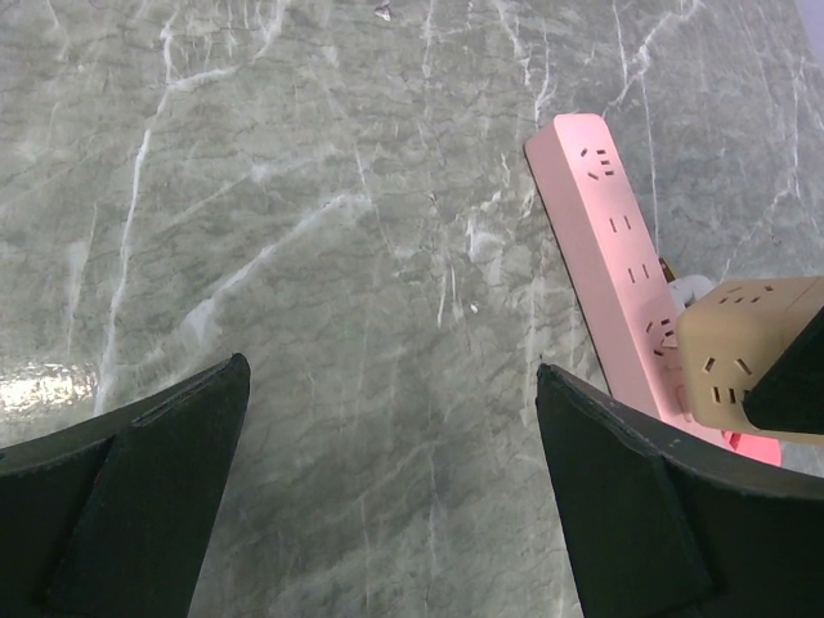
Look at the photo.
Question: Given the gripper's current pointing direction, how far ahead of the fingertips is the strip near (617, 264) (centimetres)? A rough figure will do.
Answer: 10 cm.

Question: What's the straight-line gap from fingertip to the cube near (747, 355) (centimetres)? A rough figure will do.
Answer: 15 cm.

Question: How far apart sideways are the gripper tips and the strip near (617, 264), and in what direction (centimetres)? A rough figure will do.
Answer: 11 cm right.

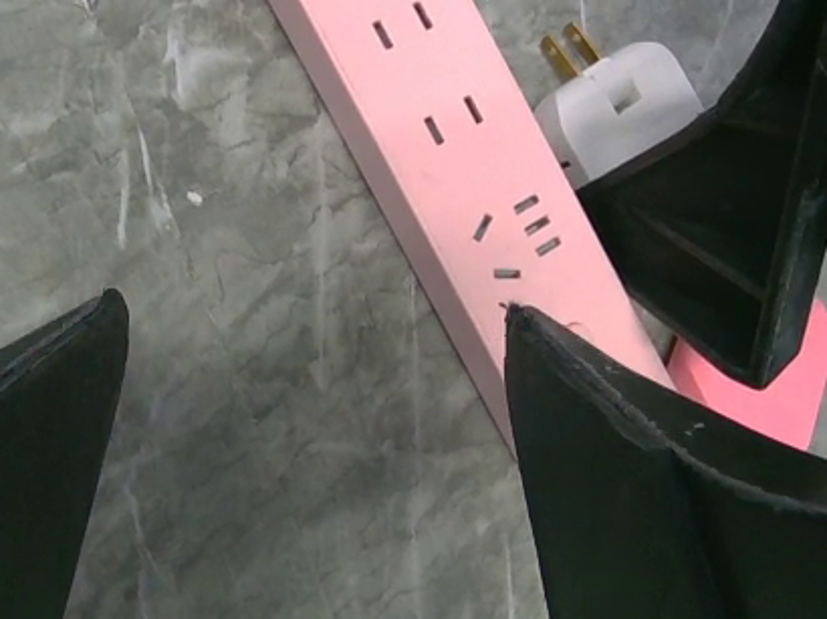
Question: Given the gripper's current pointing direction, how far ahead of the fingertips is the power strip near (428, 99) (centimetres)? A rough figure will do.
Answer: 8 cm.

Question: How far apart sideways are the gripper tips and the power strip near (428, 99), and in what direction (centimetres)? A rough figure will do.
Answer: 3 cm right.

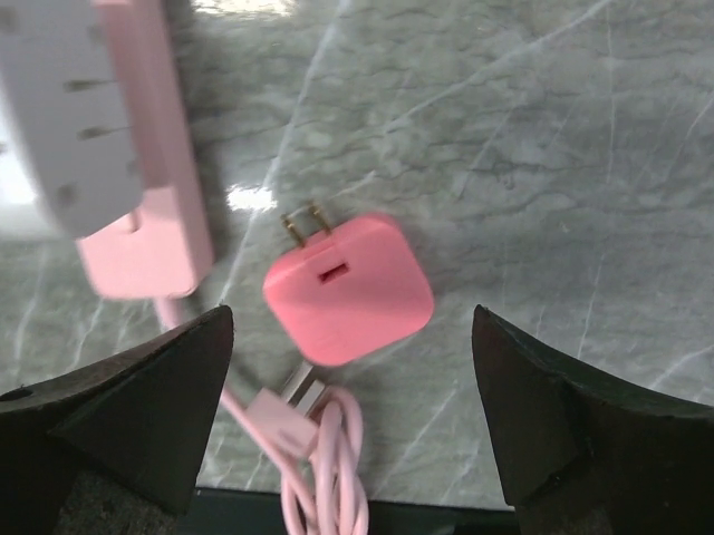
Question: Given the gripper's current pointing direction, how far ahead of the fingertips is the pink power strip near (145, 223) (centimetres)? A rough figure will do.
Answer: 4 cm.

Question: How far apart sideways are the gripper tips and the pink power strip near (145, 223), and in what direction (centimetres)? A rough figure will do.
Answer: 8 cm left.

